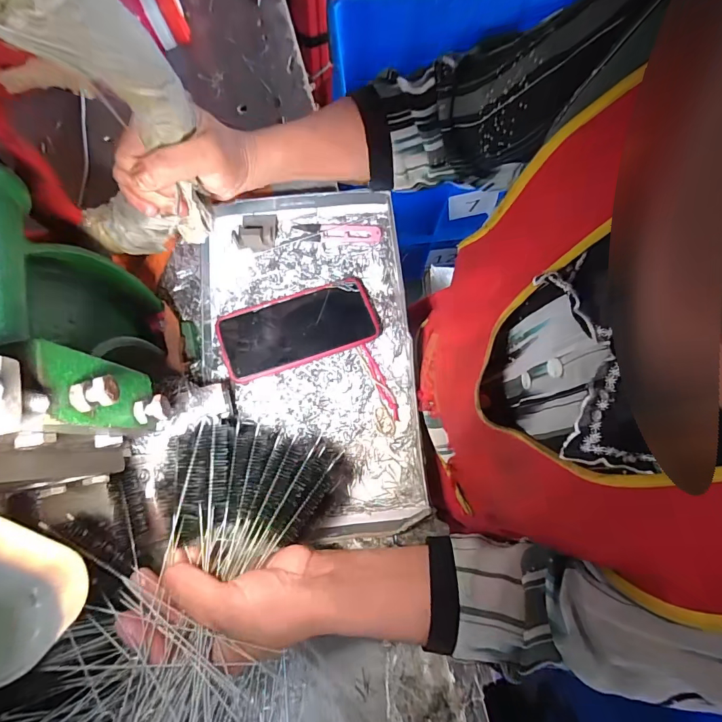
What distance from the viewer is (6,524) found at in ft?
0.308

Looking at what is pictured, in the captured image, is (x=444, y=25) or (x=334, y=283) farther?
(x=444, y=25)

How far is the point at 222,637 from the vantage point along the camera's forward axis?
0.267m

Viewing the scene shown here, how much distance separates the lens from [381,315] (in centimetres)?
46.3

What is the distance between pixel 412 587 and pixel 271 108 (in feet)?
1.811

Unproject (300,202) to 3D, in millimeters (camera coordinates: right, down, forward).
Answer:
(-69, -179, 467)

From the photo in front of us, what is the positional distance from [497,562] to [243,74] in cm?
62.2

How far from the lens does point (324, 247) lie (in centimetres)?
47.5

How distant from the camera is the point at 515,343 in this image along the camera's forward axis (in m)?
0.310

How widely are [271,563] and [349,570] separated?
0.057m

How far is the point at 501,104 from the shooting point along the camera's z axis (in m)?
0.286

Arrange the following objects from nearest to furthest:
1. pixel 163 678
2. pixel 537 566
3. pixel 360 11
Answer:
pixel 163 678 → pixel 537 566 → pixel 360 11

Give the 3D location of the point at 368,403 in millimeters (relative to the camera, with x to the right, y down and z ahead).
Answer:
(8, 45, 437)

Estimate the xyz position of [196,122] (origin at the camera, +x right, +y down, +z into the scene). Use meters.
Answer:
(-0.111, -0.160, 0.277)

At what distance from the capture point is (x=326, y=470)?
0.346 metres

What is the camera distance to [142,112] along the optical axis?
0.245 m

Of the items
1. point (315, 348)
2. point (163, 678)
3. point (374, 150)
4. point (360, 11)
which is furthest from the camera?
point (360, 11)

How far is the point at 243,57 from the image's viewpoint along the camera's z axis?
529mm

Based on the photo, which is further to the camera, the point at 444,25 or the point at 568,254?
the point at 444,25

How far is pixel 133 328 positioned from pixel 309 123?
0.842 ft

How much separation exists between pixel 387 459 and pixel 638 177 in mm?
315

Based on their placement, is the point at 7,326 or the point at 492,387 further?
the point at 492,387

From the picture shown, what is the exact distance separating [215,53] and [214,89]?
5.1 centimetres
